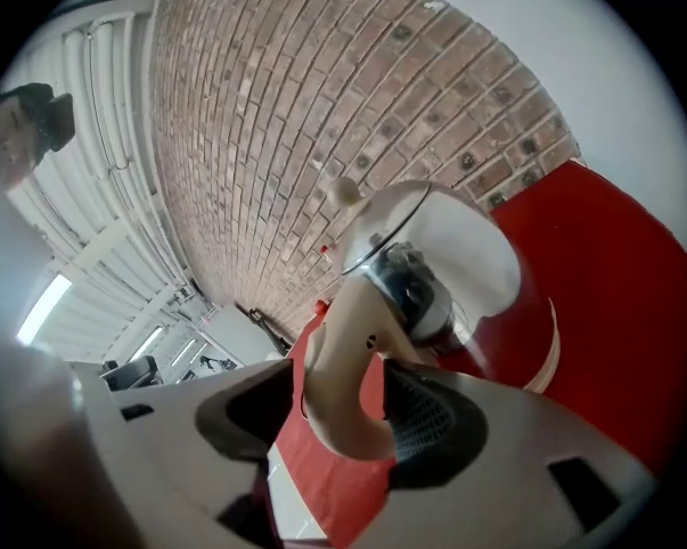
The picture puts the spot at (414, 169) at a depth of 353 millimetres.
The spot at (230, 237) sits 937 millimetres from the camera.
As the crow flies, the spot at (367, 131) to the spot at (269, 234) is 590 millimetres.
Of the two, the spot at (474, 146) and the spot at (269, 234), the farther is the spot at (269, 234).
Between the spot at (444, 138) and the spot at (230, 271), the object deeper in the scene is the spot at (230, 271).
The spot at (367, 131) lies at roughly 337 millimetres from the camera.
Between the spot at (444, 138) and the spot at (230, 271), the distance is 1613 millimetres.
